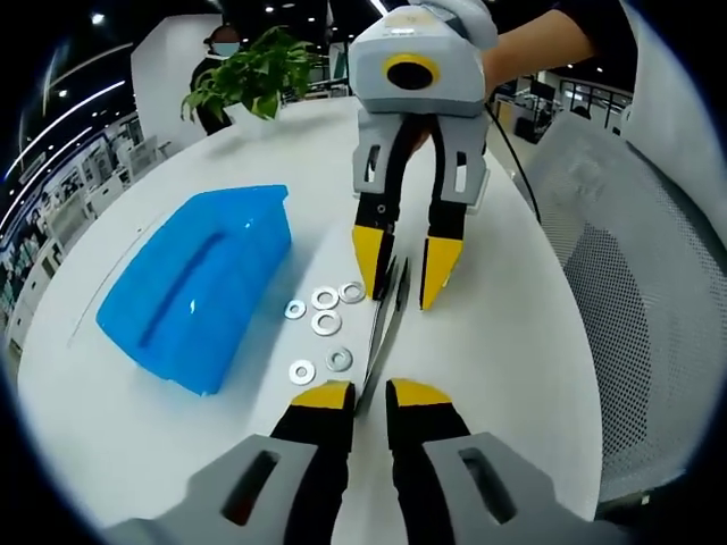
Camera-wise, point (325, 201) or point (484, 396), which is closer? Point (484, 396).
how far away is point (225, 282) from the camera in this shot 4.9 inches.
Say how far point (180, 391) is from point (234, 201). 6.8 inches.
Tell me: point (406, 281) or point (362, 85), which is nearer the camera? Point (362, 85).
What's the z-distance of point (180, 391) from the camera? 4.4 inches.
